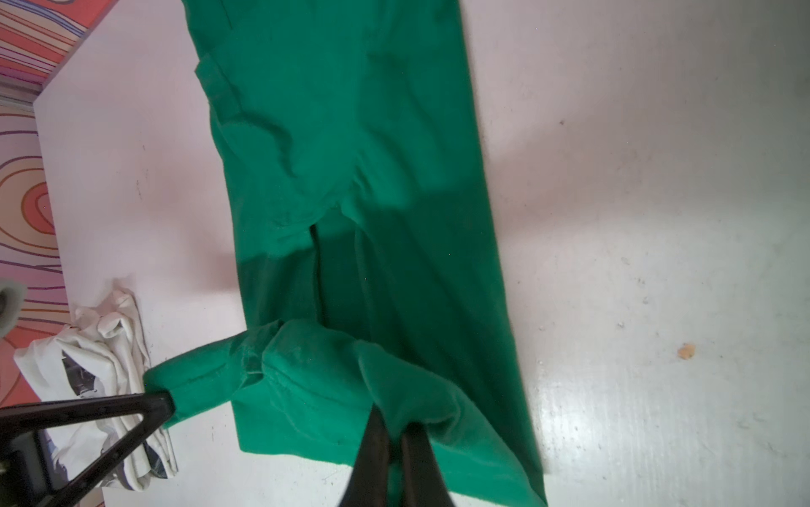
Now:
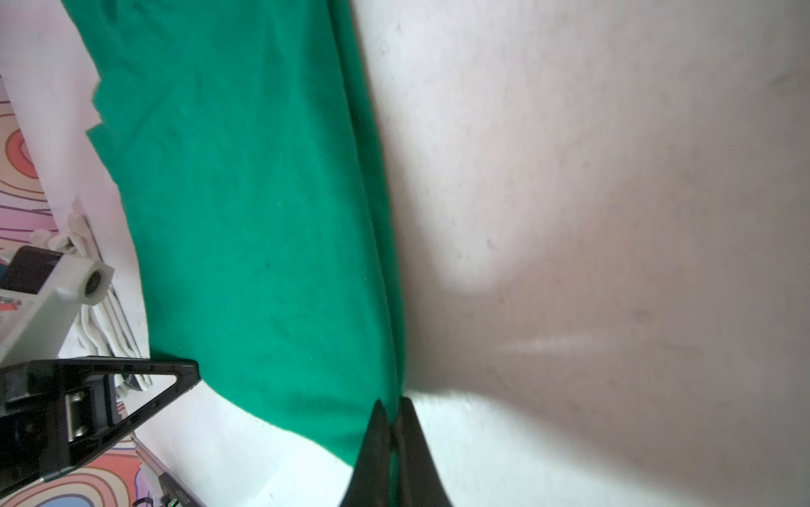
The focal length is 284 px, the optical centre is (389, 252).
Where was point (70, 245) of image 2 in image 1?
[119, 326]
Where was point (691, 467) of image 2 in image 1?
out of view
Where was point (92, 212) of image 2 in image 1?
[151, 296]
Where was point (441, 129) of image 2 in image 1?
[582, 386]
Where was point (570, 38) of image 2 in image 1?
[657, 375]
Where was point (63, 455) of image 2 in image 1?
out of view
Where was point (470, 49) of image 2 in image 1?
[604, 358]
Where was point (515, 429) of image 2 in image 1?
out of view
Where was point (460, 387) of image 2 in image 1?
out of view
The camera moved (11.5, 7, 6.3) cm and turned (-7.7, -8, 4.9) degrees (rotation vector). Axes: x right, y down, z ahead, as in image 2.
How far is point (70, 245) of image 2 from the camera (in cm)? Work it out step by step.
Match in image 1: (119, 326)
Lens distortion: small
Corrected for the turn = (119, 326) rotated by (7.7, 8, -4.9) degrees = (197, 299)
Disparity in x = 197 - 70 = 127 px
Pixels from centre = 197 - 389 = -192 px
Depth = (focal length * move right - pixels from centre * move ahead) / disparity = (284 * 11.5 - (-192) * 6.3) / 127 = (3266 - (-1209.6)) / 127 = 4475.6 / 127 = 35.2 cm
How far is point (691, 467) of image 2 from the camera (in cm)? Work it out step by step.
Match in image 1: out of view, so can't triangulate
Depth by eye: about 6.9 cm
